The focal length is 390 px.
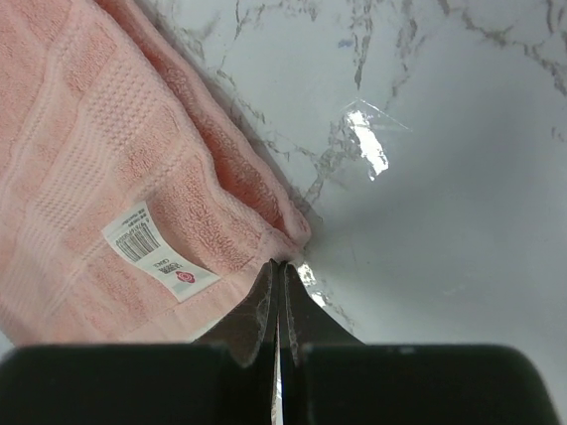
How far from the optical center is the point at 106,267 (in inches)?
8.27

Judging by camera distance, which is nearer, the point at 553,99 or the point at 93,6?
the point at 553,99

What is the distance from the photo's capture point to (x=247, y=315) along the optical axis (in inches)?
3.67

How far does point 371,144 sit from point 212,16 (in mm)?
71

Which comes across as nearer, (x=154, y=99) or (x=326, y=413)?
(x=326, y=413)

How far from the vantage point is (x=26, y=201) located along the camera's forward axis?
0.734 ft

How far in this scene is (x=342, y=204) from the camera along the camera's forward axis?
136 mm

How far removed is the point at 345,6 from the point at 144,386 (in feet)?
0.368

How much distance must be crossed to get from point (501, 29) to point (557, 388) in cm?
10.9

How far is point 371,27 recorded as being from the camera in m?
0.110

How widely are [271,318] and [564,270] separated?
0.083 m

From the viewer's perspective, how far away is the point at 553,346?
4.57 inches

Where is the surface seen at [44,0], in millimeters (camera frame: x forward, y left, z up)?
(159, 98, 87)

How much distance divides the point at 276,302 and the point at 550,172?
7.9 centimetres

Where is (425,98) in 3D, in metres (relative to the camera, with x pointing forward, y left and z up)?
(0.109, -0.040, 0.032)

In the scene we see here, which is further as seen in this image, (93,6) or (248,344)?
(93,6)

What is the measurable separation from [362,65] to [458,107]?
3.0cm

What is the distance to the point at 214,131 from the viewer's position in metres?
0.148

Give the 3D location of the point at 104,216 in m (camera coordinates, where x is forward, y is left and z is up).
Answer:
(0.194, 0.089, -0.002)

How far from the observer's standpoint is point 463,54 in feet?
0.330

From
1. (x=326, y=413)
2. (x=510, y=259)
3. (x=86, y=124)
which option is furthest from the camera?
(x=86, y=124)

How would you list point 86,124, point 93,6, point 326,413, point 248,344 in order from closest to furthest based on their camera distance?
point 326,413, point 248,344, point 93,6, point 86,124

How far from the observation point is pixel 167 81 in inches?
5.89
